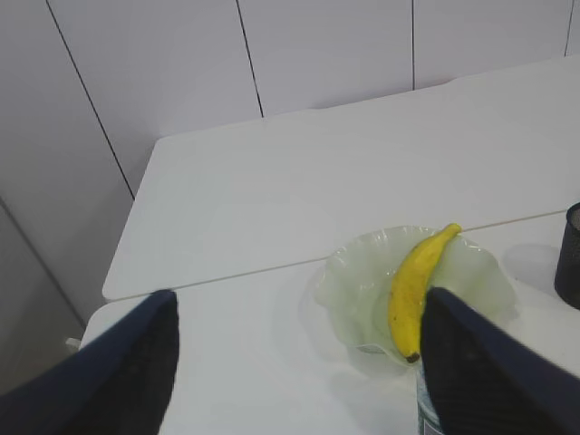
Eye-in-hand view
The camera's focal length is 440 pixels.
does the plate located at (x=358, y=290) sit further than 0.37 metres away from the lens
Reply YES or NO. YES
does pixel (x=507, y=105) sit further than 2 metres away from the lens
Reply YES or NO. NO
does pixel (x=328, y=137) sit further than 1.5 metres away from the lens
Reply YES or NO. NO
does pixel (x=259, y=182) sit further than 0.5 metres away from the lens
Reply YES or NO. YES
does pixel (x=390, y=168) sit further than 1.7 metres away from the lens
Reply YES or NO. NO
